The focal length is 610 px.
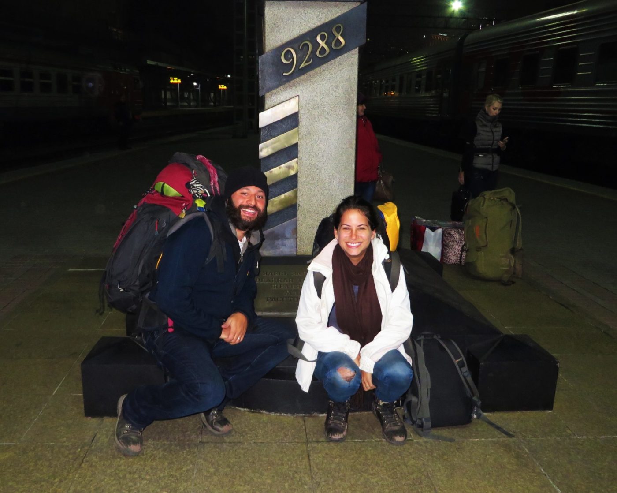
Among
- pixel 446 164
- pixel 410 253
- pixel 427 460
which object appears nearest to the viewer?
pixel 427 460

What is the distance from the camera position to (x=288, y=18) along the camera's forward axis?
205 inches

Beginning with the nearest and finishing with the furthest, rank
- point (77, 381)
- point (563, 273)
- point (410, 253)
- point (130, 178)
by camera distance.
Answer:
point (77, 381) → point (410, 253) → point (563, 273) → point (130, 178)

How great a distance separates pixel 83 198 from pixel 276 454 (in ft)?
28.0

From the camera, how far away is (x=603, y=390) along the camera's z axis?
12.0 feet

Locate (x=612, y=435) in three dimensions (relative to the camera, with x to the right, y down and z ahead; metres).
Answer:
(1.58, 0.98, 3.15)

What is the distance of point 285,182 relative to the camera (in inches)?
221

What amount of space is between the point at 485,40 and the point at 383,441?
14.8 metres

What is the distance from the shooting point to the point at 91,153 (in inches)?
739

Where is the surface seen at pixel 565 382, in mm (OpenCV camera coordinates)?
(1594, 841, 3770)

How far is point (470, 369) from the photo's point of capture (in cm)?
344

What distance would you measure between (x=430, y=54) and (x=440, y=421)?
62.9 ft

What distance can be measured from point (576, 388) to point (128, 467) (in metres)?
2.62

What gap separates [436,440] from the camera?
10.1 feet

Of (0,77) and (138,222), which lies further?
(0,77)

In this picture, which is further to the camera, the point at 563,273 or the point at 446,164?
the point at 446,164

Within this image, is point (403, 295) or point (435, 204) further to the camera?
point (435, 204)

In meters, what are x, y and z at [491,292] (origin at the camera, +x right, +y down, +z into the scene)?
(1.65, 0.41, 5.48)

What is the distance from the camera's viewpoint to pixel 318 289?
305 cm

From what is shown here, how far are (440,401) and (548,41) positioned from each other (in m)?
11.7

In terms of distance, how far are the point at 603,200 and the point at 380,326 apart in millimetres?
8713

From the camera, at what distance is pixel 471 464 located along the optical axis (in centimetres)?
288

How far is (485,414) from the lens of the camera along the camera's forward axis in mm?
3350
